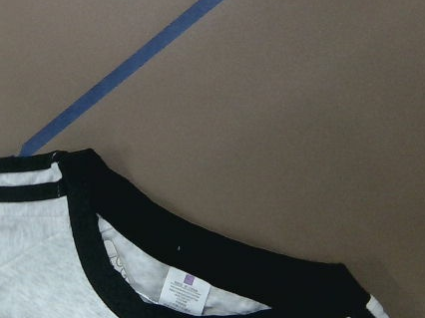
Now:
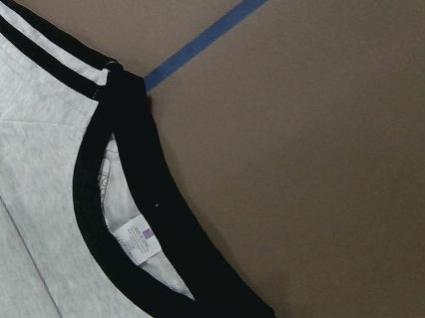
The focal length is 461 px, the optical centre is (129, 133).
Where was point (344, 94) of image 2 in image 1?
[277, 110]
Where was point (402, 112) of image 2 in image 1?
[331, 127]
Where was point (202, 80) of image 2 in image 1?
[141, 97]
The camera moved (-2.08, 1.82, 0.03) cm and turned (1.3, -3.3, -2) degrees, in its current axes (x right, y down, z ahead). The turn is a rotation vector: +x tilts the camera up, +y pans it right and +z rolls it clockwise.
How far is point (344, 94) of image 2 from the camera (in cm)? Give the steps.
Same point in image 1: (277, 110)
Lens distortion: small
Corrected for the turn = (277, 110) rotated by (-1.3, 3.3, 2) degrees = (307, 126)
Shift in x = 307 - 344 = -37 px
Pixels from centre = 307 - 129 = 178 px
Depth = (focal length · move right - pixels from centre · move ahead) / shift = (461 · (-2.08) - 178 · 0.03) / (-37) = (-958.88 - 5.34) / (-37) = -964.22 / (-37) = 26.1 cm
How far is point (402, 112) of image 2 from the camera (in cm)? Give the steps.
Same point in image 1: (331, 127)
Lens distortion: small
Corrected for the turn = (331, 127) rotated by (-1.3, 3.3, 2) degrees = (363, 145)
Shift in x = 363 - 402 = -39 px
Pixels from centre = 363 - 129 = 234 px
Depth = (focal length · move right - pixels from centre · move ahead) / shift = (461 · (-2.08) - 234 · 0.03) / (-39) = (-958.88 - 7.02) / (-39) = -965.9 / (-39) = 24.8 cm
